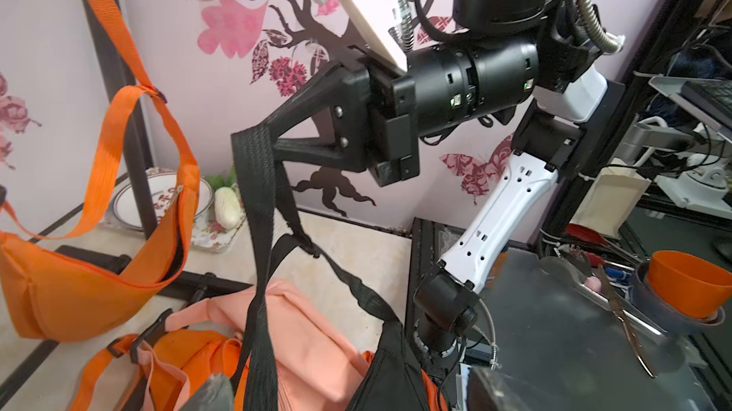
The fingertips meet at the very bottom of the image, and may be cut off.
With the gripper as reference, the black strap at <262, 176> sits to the left.
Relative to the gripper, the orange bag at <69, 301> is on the left.
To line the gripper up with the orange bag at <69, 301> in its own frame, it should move 293 mm to the left and 164 mm down.
